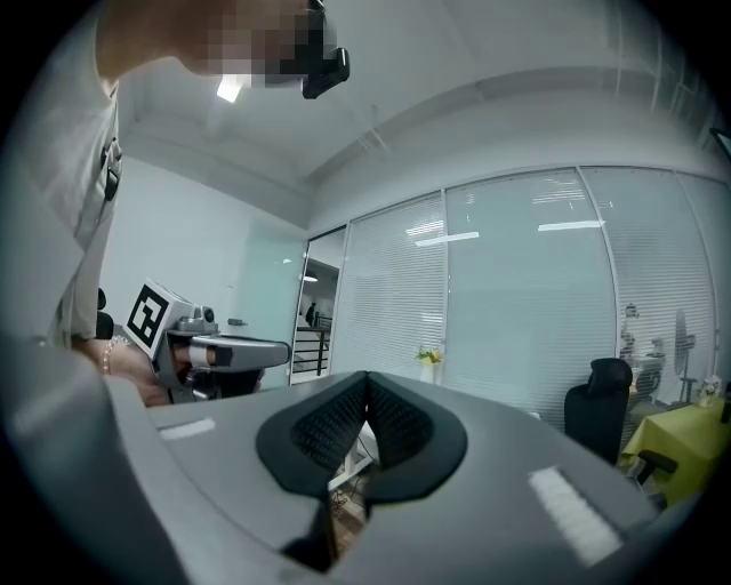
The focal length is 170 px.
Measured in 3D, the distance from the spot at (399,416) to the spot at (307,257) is 2.74 meters.
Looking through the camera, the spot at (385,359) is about 1.32 meters away.
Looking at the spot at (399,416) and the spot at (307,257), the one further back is the spot at (307,257).
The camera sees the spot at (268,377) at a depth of 1.97 meters.
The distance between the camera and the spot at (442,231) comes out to 1.27 meters.
